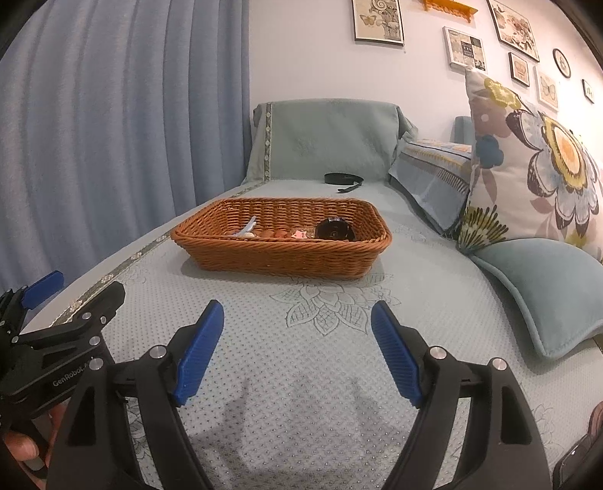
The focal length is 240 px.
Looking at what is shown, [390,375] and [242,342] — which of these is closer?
[390,375]

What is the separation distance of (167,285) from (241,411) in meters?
0.216

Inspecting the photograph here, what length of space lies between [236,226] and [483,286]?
443mm

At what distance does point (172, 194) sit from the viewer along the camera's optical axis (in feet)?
2.442

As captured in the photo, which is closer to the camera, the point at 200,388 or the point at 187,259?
the point at 200,388

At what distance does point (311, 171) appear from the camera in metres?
1.144

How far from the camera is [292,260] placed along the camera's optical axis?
0.928 ft

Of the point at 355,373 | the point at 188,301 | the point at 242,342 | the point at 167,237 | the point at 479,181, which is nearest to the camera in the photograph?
the point at 355,373

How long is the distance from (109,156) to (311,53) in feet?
4.038

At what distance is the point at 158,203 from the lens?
66.4 cm

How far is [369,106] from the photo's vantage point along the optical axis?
1036mm

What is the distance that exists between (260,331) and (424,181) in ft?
2.188

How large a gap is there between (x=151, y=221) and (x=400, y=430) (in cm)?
82.1

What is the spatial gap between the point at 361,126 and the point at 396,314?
108.6 centimetres

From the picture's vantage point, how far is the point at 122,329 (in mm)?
201

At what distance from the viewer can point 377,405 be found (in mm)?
139

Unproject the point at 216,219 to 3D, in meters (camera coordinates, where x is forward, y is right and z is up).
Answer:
(0.402, -0.153, 0.046)

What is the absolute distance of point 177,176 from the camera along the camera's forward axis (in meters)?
0.744

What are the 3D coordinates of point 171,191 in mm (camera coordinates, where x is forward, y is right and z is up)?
(699, -440, 180)

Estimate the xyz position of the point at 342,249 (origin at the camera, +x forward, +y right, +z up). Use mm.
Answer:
(251, 44, -4)

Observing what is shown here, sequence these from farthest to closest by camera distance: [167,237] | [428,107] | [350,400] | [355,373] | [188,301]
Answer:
[428,107], [167,237], [188,301], [355,373], [350,400]

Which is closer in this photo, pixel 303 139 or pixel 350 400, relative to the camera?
pixel 350 400

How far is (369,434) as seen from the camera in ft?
0.388
